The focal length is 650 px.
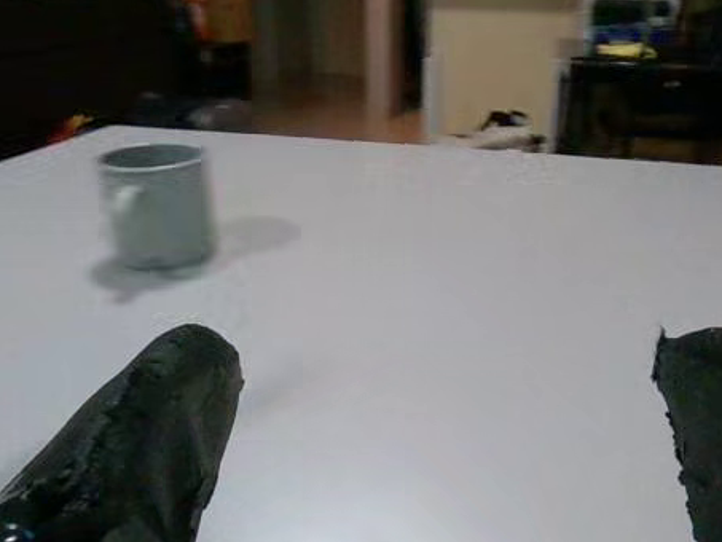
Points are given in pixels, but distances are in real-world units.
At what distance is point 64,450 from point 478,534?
0.20 meters

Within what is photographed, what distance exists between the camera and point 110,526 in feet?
0.21

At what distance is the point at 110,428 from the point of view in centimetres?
6.9

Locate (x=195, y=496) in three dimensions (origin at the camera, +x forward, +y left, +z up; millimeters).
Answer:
(83, 21, -29)

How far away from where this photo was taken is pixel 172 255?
0.47m

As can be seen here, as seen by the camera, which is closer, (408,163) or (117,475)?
(117,475)

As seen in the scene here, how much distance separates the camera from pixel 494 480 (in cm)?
25.7

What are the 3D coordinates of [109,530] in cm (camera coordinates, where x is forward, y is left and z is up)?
(6.3, 2.5, -2.5)

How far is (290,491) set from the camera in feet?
0.84

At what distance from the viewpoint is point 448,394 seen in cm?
31.3

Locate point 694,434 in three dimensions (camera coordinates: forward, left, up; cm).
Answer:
(8.7, -4.7, -2.3)

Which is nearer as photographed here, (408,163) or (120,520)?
(120,520)

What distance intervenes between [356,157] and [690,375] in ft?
2.27

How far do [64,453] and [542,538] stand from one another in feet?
0.68

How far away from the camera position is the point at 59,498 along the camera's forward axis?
0.06m

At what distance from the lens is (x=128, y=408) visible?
0.238 ft

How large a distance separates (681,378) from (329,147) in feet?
2.41

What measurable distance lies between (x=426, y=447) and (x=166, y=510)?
0.22 m

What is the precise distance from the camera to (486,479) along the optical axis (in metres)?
0.26

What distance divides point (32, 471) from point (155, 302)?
36.6 centimetres
